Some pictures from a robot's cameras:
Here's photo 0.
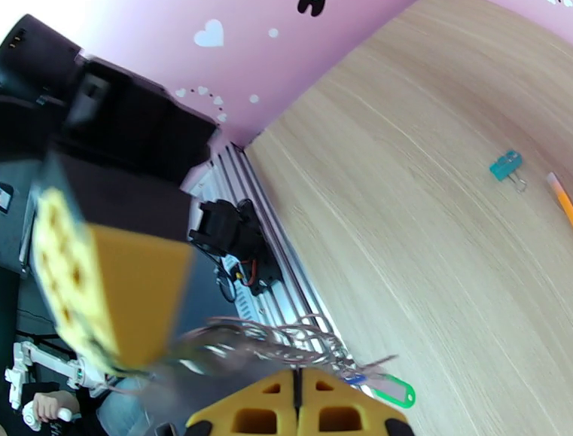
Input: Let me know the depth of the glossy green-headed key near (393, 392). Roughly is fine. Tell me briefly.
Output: The depth is 363 mm.
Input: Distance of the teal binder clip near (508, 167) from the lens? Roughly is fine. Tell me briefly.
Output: Somewhere near 360 mm.
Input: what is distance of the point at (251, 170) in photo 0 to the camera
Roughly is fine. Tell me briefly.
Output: The point at (251, 170) in photo 0 sits about 708 mm away.
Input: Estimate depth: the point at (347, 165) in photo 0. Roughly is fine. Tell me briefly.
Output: Maybe 549 mm.
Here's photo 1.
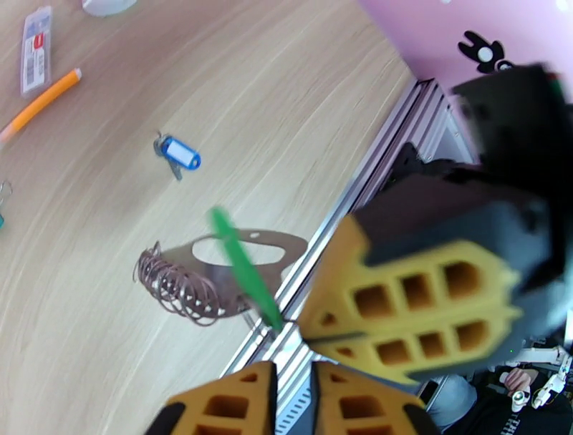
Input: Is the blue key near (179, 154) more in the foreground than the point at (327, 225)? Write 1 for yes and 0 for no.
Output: 1
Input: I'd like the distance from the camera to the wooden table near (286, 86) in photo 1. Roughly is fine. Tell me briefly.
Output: 368 mm, roughly.
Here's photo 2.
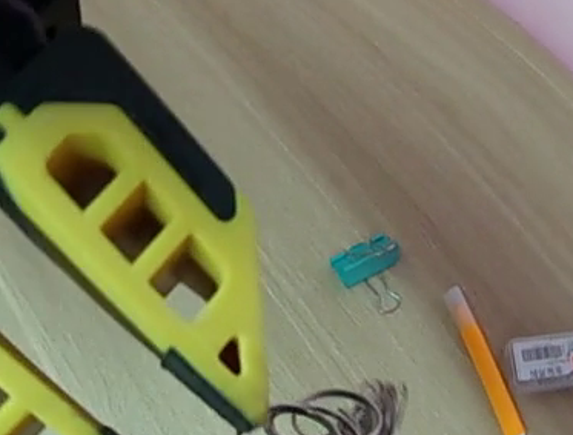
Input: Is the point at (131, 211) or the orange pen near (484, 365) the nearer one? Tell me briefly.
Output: The point at (131, 211).
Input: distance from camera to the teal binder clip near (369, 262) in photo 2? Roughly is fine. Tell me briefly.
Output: It's roughly 504 mm from the lens.
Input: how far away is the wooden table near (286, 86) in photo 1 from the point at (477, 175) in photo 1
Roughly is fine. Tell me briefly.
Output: Around 337 mm.
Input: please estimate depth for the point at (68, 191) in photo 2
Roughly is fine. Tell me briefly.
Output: Approximately 96 mm.
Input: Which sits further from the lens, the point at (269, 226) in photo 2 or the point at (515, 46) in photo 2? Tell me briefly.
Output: The point at (515, 46) in photo 2 is further.
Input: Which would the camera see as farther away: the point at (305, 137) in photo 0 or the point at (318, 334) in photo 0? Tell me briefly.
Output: The point at (305, 137) in photo 0, by depth.
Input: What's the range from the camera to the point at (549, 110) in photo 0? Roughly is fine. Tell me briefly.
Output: 339 mm, roughly.
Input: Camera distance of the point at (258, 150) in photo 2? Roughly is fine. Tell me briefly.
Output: 576 mm or so.
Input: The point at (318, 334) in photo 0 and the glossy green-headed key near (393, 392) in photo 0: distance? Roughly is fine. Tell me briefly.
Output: ~145 mm
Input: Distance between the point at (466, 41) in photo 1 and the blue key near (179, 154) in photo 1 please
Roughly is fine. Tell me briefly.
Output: That's roughly 565 mm.
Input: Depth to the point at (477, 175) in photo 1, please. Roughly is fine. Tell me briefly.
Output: The point at (477, 175) in photo 1 sits about 84 mm away.
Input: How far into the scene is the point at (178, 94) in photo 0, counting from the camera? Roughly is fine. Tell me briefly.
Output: Estimated at 664 mm.
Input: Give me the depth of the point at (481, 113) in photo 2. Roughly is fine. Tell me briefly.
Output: About 612 mm.
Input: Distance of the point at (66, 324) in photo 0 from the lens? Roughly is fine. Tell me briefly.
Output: Roughly 81 mm from the viewpoint.
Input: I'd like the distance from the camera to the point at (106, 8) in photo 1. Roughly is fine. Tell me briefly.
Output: 218 mm, roughly.
